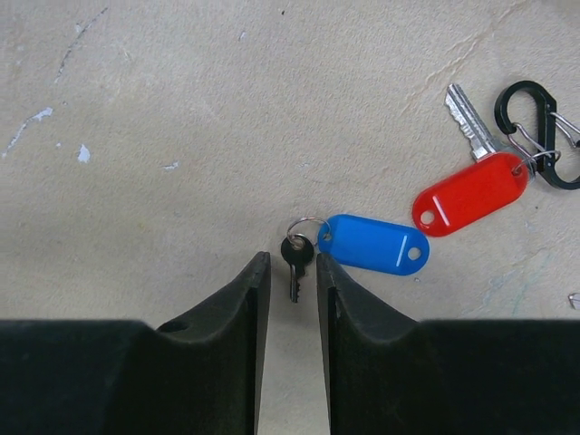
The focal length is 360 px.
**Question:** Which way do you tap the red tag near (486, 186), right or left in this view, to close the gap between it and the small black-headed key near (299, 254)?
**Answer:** Left

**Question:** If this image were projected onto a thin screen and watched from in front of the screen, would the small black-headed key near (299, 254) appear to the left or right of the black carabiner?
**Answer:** Left

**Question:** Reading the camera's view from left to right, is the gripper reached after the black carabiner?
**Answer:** No

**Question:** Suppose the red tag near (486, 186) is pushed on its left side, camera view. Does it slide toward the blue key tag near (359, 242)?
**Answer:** No

